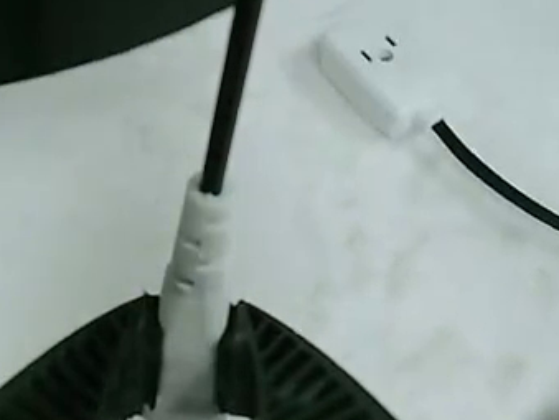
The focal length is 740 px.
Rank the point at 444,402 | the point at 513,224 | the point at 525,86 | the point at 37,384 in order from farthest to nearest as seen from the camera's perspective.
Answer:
the point at 525,86
the point at 513,224
the point at 444,402
the point at 37,384

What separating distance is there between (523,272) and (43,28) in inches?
8.03

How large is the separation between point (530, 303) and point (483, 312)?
16 millimetres

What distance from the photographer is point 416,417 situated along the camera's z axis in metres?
0.238

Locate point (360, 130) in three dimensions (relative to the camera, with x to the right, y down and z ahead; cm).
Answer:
(3.2, -3.1, 29.6)

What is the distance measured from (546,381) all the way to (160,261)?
0.445 feet

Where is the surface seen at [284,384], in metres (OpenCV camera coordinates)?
(0.001, 0.026, 0.109)

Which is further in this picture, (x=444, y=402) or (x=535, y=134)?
(x=535, y=134)

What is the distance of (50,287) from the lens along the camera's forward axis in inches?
10.35

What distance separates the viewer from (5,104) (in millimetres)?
306

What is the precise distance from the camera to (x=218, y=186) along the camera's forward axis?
4.73 inches

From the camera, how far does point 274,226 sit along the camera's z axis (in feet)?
0.901

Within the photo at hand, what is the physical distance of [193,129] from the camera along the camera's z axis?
29.8cm

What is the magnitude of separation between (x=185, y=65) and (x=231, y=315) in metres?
0.206

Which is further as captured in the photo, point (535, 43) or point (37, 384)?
point (535, 43)

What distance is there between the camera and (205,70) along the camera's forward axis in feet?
1.030

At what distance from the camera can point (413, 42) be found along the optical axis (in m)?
0.292

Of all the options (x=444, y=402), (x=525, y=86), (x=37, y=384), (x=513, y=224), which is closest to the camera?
(x=37, y=384)

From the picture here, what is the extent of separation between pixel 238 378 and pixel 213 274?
1.7 centimetres

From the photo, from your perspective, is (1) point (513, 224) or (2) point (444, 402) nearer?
(2) point (444, 402)

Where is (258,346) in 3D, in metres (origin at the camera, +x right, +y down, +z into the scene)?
(-0.003, 0.022, 0.118)

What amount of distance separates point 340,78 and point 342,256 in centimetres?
7.5

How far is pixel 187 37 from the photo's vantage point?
1.060ft
